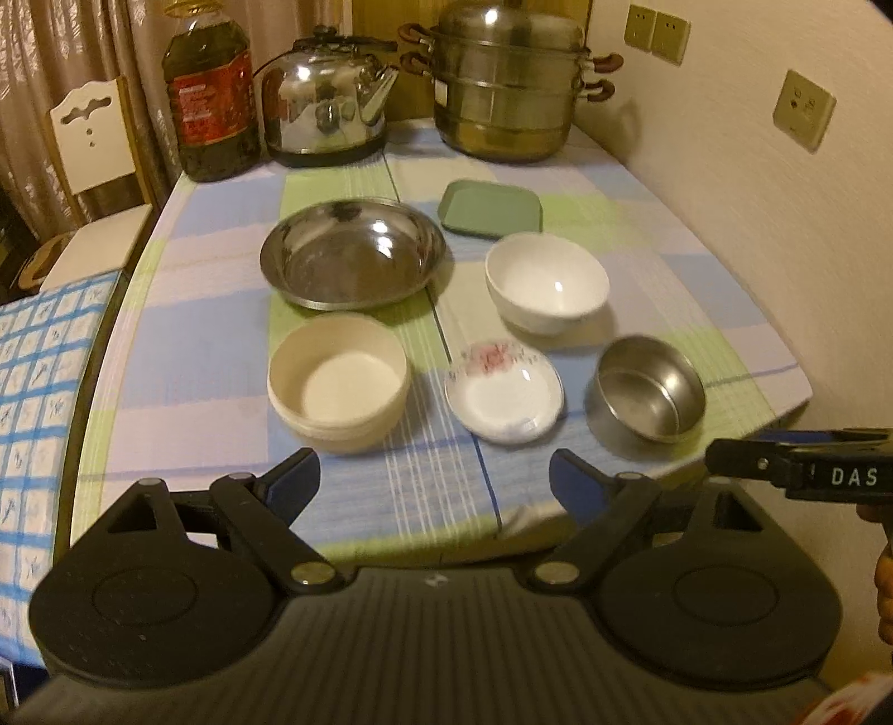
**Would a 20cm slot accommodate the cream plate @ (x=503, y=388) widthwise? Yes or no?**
Yes.

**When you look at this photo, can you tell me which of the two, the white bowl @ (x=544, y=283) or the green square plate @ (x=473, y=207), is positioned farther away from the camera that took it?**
green square plate

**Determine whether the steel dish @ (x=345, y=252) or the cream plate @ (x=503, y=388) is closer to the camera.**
cream plate

